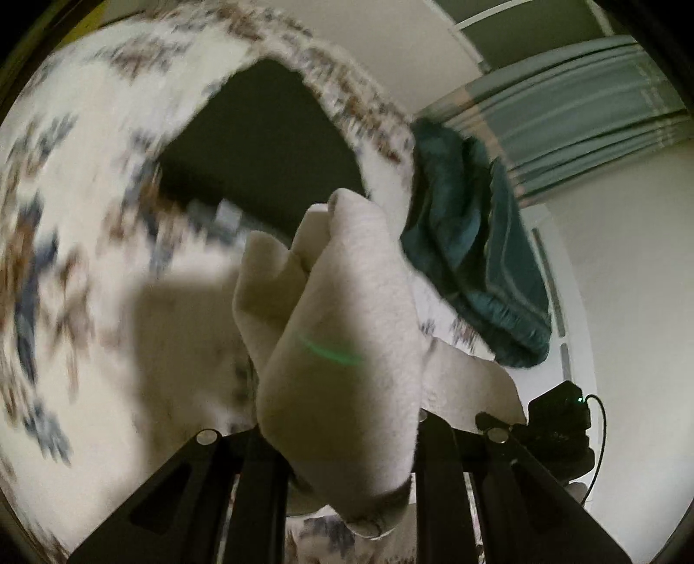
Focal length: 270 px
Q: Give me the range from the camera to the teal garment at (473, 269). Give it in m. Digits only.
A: 0.593
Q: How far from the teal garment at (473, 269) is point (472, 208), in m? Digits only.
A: 0.153
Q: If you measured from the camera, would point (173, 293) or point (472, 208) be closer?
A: point (173, 293)
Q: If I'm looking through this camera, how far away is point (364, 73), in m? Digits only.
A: 0.838
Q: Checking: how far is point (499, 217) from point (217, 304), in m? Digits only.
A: 0.599
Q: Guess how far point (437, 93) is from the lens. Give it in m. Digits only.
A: 1.061
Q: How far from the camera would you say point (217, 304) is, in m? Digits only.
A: 0.296
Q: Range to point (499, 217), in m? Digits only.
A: 0.536
